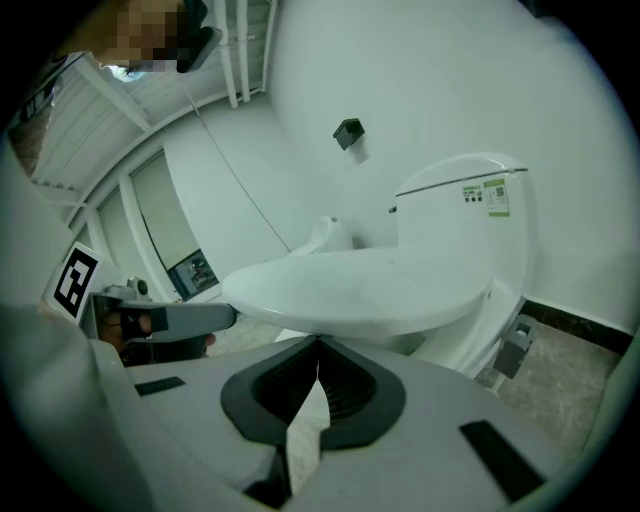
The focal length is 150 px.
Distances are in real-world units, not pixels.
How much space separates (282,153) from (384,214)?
63.54 inches

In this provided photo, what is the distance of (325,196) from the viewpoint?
5.339 feet

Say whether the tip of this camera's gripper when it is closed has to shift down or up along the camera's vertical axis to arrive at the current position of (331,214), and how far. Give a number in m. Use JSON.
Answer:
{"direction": "up", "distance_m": 0.555}

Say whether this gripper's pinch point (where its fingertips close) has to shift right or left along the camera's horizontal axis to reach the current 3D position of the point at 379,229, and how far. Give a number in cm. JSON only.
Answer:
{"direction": "right", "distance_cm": 47.0}

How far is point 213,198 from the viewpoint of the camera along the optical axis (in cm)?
158.0

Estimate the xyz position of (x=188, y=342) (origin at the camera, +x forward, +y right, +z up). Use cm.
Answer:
(10.9, -13.0, -8.5)

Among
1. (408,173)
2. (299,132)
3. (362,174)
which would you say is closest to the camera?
(408,173)

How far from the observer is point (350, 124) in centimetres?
72.1

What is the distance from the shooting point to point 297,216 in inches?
74.33

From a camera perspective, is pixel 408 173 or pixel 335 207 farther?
pixel 335 207

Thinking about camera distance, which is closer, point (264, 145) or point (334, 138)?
point (334, 138)

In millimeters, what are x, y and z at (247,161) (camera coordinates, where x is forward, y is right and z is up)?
(1630, -909, 1228)

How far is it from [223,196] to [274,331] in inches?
65.52

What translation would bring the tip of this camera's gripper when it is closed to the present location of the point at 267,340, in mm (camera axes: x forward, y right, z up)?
(970, -400, -613)

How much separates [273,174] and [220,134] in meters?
0.988

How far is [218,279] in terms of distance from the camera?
170.8cm

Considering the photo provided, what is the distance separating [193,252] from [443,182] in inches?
96.62

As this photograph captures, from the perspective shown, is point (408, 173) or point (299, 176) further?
point (299, 176)

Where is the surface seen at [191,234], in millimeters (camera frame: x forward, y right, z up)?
(1653, -1704, 305)

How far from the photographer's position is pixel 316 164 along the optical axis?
1445 mm

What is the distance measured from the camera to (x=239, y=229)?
1.719 metres

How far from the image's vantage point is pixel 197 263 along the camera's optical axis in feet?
5.666

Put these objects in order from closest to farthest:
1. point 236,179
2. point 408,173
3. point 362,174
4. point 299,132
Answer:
point 408,173 → point 362,174 → point 299,132 → point 236,179

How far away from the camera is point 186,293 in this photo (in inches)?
68.06

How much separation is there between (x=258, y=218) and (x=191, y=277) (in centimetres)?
128.6

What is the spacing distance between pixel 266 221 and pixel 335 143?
119.2 cm

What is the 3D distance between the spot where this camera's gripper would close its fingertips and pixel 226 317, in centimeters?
7.5
